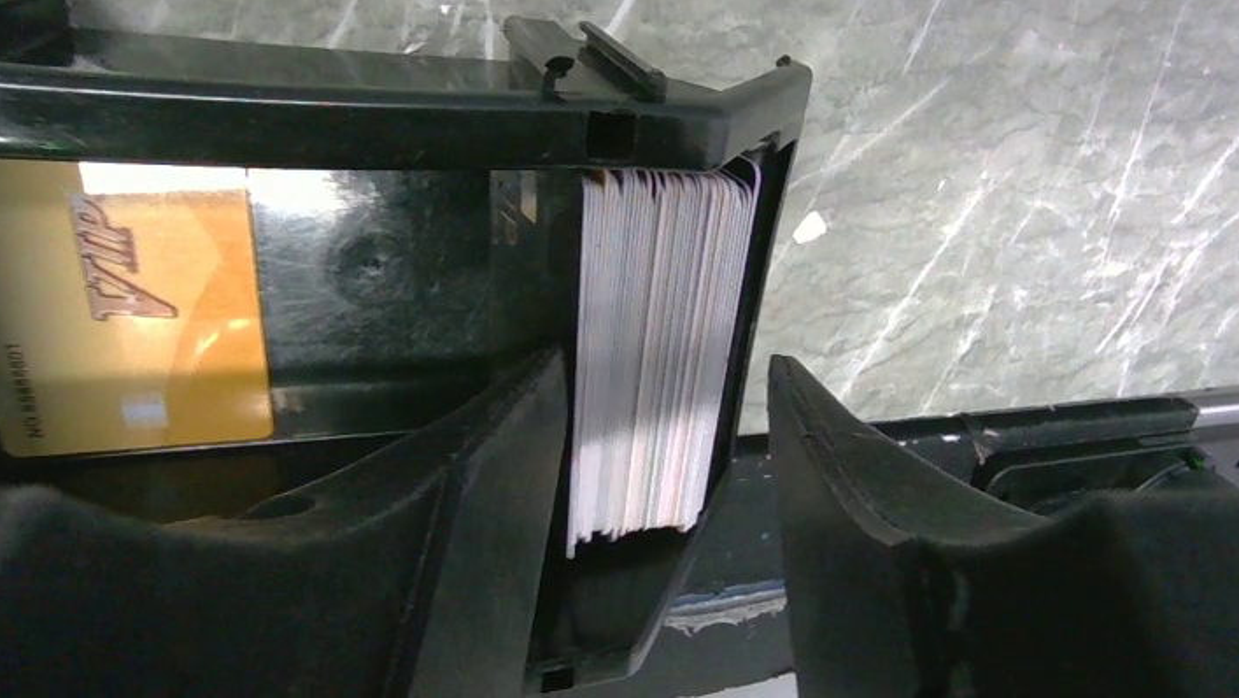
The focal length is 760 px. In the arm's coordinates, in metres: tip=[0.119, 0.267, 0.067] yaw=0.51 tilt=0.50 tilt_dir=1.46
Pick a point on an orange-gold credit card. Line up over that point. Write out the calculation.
Orange-gold credit card: pixel (99, 249)
Spot straight below the gripper: (664, 369)
Gap right in the image ≈ -0.109 m
Gap up in the image ≈ 0.018 m
Image right, in the arm's axes = (cos(yaw), sin(yaw)) = (cos(0.51), sin(0.51)) = (0.873, 0.488)
Image up, in the arm's axes = (-sin(yaw), cos(yaw)) = (-0.488, 0.873)
Move = gap right × image right + gap up × image up = -0.109 × (0.873, 0.488) + 0.018 × (-0.488, 0.873) = (-0.104, -0.037) m
New position = tip + move = (0.119, 0.267) + (-0.104, -0.037) = (0.015, 0.230) m
Distance to move = √((-0.104)² + (-0.037)²) = 0.110 m
Lined up before moving (within 0.02 m)? 0.110 ≥ 0.02, so no
